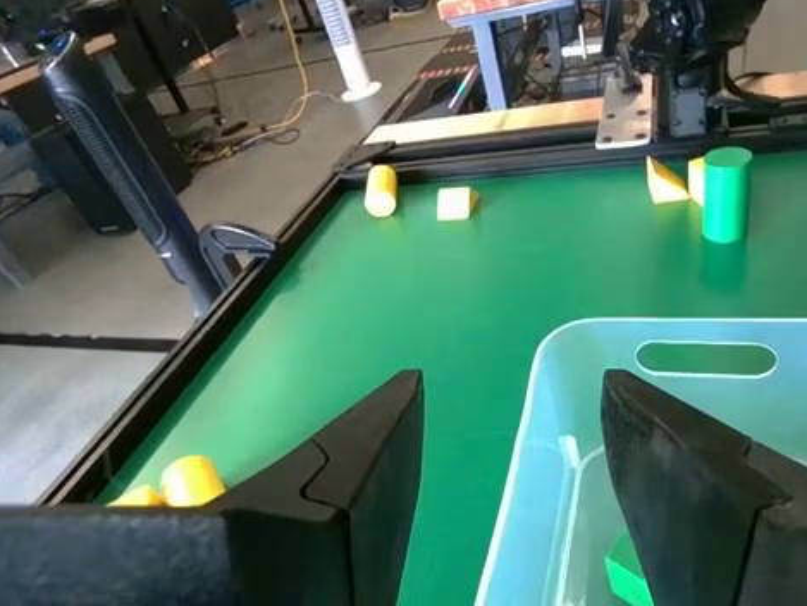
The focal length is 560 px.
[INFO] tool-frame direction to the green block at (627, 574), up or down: down
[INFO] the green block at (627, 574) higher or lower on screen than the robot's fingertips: lower
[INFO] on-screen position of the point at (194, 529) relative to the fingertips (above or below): below
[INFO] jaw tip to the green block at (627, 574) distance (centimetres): 14.2
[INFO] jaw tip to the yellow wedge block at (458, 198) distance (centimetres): 42.5
